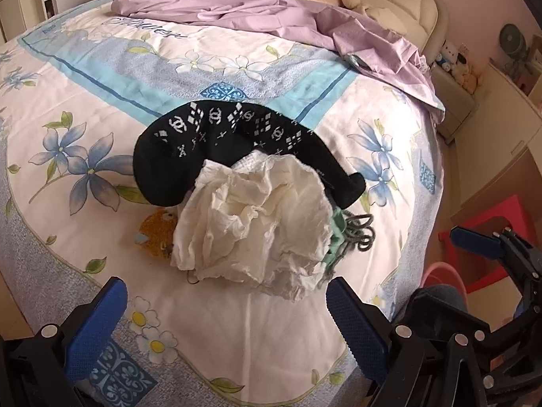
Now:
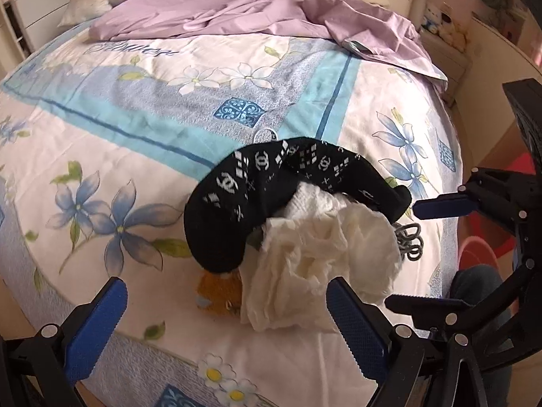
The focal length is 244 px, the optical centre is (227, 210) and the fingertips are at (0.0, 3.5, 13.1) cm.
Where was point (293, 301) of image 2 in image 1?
[217, 242]
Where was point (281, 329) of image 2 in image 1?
[208, 280]
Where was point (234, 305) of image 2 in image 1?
[169, 248]
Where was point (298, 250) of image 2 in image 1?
[225, 187]
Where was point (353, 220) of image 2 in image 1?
[289, 177]
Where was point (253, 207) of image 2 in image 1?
[200, 155]
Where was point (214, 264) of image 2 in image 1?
[153, 195]
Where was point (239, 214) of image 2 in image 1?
[182, 151]
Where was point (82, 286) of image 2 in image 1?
[45, 216]
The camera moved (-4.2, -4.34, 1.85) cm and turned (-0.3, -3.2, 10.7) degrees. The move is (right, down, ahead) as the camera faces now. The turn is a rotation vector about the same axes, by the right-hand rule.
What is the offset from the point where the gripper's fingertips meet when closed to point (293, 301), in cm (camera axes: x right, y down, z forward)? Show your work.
Same point in image 1: (217, 242)
Lens distortion: too large to triangulate
Estimated depth ≈ 16.4 cm
Right of the camera ≈ 4.8 cm
Down from the camera ≈ 6.6 cm
Offset = (right, down, depth) - fingertips = (4.8, 6.6, 16.4) - (0.0, 3.5, 13.1) = (4.8, 3.1, 3.3) cm
Between the fingers? no
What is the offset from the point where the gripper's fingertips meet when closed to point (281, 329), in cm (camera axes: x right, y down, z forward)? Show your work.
Same point in image 1: (208, 280)
Lens distortion: too large to triangulate
Estimated depth ≈ 21.9 cm
Right of the camera ≈ 5.3 cm
Down from the camera ≈ 11.9 cm
Offset = (right, down, depth) - fingertips = (5.3, 11.9, 21.9) - (0.0, 3.5, 13.1) = (5.3, 8.4, 8.8) cm
Between the fingers? no
